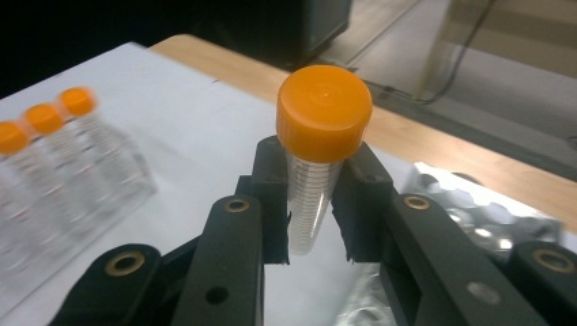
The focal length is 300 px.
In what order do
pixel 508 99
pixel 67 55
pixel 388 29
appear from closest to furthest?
1. pixel 67 55
2. pixel 508 99
3. pixel 388 29

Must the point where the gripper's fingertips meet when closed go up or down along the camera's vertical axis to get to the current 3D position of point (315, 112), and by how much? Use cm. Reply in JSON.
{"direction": "up", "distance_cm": 1.7}

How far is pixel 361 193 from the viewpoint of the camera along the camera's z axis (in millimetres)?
76

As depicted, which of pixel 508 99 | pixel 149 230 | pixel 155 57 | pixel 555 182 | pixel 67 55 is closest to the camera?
pixel 149 230

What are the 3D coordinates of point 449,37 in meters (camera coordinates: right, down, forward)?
(0.691, -0.538, 1.257)

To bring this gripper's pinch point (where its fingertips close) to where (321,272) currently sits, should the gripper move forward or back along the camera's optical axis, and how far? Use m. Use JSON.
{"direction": "forward", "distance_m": 0.135}

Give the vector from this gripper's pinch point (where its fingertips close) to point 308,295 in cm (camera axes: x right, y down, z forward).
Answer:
(0.7, 9.9, 12.3)

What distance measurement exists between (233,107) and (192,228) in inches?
7.06

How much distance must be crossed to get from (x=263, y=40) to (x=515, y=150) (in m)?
1.293

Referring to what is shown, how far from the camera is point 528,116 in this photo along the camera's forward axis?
1.496 meters

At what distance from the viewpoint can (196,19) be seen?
1.439m

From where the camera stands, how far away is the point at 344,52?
6.181ft

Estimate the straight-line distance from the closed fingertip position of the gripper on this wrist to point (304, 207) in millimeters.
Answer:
18

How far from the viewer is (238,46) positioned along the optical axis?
1532 mm

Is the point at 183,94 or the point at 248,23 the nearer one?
the point at 183,94

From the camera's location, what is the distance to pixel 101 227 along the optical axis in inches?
10.47

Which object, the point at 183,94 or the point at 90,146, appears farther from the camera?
the point at 183,94

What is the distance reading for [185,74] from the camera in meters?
0.441

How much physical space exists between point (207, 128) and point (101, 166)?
14.2cm

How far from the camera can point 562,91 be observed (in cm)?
164.5

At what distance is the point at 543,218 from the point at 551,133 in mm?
1640

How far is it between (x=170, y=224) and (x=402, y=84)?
64.95 inches

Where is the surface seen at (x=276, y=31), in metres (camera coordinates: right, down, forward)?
(-0.055, -0.642, 1.444)

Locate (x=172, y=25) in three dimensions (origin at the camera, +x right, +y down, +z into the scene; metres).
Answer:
(-0.521, -0.620, 1.321)

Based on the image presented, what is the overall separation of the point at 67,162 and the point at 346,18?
1.952m

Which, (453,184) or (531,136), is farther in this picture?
(531,136)

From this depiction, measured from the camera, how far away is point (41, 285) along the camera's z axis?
235 mm
